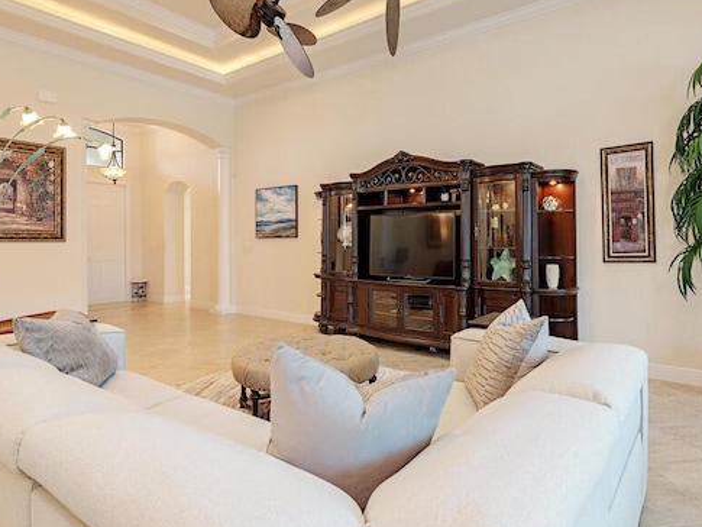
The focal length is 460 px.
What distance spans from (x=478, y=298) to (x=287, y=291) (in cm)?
323

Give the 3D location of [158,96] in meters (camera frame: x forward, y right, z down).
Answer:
(6.48, -2.67, -2.34)

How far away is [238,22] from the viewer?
2791 mm

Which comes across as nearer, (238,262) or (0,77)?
(0,77)

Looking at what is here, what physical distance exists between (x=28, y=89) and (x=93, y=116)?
0.71 metres

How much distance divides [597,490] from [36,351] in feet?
7.13

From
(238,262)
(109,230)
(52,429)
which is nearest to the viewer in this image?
(52,429)

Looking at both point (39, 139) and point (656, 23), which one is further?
point (39, 139)

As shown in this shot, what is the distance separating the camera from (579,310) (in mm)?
4207

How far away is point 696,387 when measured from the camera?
3599 mm

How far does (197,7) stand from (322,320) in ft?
12.8

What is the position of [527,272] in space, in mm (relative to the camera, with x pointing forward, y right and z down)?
(4103, 1590, 80)

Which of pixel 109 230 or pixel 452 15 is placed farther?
pixel 109 230

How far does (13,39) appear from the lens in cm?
517

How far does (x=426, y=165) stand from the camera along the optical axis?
4.72 metres

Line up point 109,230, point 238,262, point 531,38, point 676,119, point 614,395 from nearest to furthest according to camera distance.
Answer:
point 614,395
point 676,119
point 531,38
point 238,262
point 109,230

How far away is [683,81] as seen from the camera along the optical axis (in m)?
3.57

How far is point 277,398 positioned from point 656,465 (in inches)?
91.5

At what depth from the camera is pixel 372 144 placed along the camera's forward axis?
571 cm

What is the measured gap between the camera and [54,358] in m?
2.14

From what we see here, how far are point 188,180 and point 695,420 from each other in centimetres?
803

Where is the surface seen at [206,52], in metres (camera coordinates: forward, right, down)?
(6.14, -1.92, -2.81)

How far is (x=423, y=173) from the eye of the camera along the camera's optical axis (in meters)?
4.77
